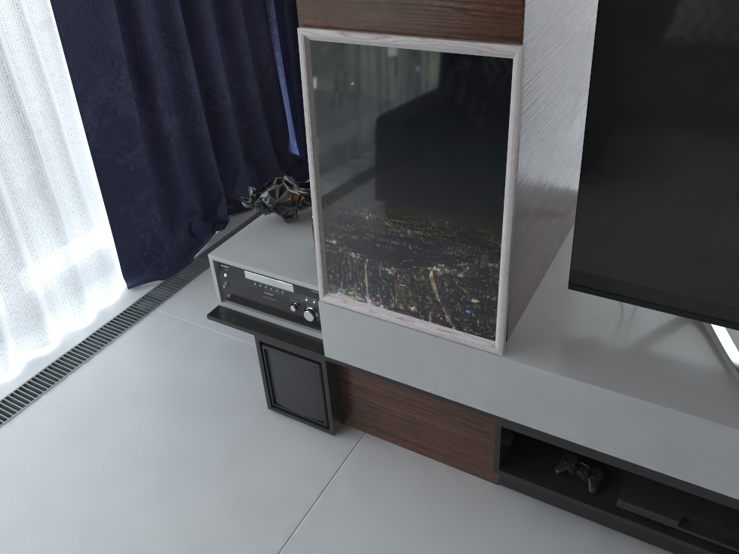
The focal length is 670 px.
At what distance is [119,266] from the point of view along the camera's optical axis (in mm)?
2742

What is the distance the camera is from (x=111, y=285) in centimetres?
269

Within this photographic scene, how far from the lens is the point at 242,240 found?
6.68 ft

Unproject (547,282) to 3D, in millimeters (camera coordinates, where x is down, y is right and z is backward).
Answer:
(13, 471, -1765)

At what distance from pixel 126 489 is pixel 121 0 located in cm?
169

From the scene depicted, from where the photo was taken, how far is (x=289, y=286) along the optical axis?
1889 millimetres

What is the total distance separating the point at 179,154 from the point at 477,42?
6.21ft

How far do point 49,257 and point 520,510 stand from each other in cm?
179

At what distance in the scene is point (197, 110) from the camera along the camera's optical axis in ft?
9.03

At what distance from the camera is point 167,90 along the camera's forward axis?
105 inches

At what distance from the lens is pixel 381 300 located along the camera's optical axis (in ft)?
5.45

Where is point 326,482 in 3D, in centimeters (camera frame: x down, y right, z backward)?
(57, -12, -191)

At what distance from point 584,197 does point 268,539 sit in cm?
117

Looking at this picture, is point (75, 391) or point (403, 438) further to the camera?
point (75, 391)

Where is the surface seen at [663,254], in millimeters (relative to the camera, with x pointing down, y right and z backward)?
(-49, 630, -1429)

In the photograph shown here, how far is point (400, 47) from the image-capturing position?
130cm

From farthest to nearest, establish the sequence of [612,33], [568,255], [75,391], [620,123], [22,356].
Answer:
1. [22,356]
2. [75,391]
3. [568,255]
4. [620,123]
5. [612,33]

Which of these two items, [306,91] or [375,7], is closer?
[375,7]

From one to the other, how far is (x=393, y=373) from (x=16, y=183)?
1.45 metres

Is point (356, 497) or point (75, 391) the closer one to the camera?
point (356, 497)

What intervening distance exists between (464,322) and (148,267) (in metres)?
1.68

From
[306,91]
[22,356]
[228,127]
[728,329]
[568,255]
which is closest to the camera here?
[306,91]

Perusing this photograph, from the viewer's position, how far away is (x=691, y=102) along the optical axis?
1236mm
